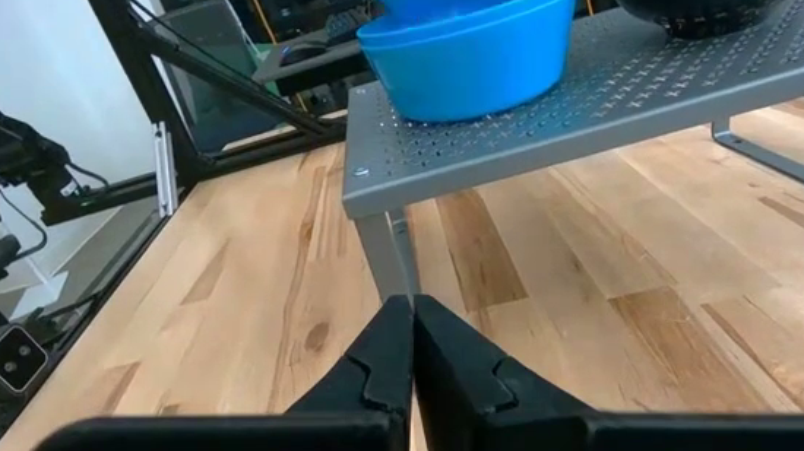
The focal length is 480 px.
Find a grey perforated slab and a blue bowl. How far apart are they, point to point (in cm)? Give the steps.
Grey perforated slab: at (648, 85), depth ≈ 22.6 cm
Blue bowl: at (472, 63), depth ≈ 22.6 cm
Offset in the image plane ≈ 8.5 cm
Depth offset = 22.6 - 22.6 = 0.0 cm
Distance = √(offset in the image plane² + depth offset²) = √(8.5² + 0.0²) = 8.5 cm
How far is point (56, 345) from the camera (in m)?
0.438
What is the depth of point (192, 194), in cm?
73.9
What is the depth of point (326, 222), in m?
0.519
